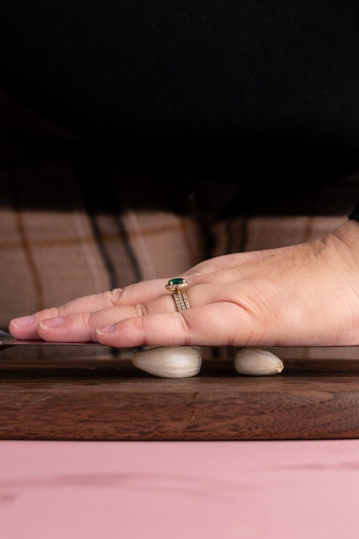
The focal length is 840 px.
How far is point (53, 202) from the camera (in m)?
0.550
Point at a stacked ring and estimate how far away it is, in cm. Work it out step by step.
Pixel: (179, 293)
Edge pixels: (174, 278), (184, 310)
Apparent size = sqrt((184 - 174)**2 + (310 - 278)**2) = 34 px
Physical size ~ 1.5 cm
Depth = focal length * physical size / apparent size = 840 * 1.5 / 34 = 37.1 cm
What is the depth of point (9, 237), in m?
0.541
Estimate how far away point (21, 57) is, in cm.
41.9
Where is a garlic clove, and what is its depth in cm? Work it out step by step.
Pixel: (168, 361)
Edge pixels: (131, 359), (201, 362)
Apparent size = sqrt((201 - 131)**2 + (362 - 359)**2) = 70 px
Physical size ~ 3.0 cm
Depth = focal length * physical size / apparent size = 840 * 3.0 / 70 = 36.0 cm
